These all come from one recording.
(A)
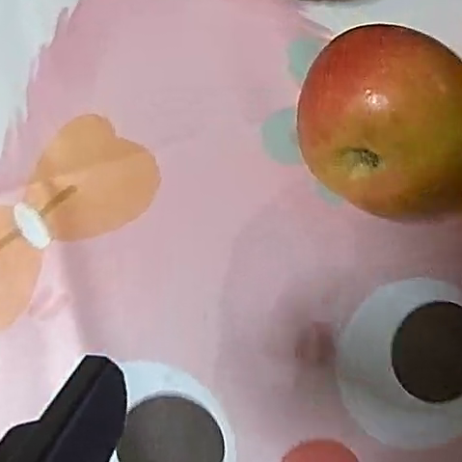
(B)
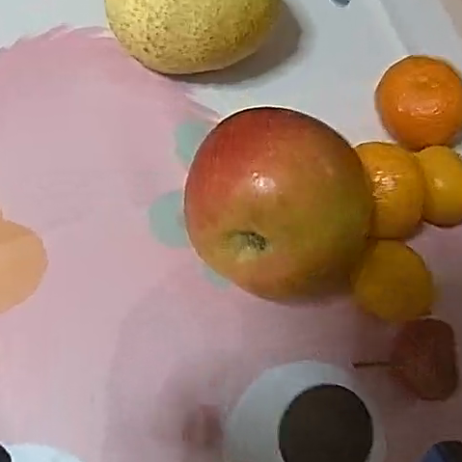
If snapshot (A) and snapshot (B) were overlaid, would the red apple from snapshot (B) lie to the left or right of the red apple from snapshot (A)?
left
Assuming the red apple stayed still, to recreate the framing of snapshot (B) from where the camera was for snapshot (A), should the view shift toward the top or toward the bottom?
toward the top
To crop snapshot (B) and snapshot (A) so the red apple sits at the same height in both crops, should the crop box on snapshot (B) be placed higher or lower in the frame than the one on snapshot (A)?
lower
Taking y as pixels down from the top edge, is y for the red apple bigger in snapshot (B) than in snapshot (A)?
yes
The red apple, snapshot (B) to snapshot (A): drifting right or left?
right
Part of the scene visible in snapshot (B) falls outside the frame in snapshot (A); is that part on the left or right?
right
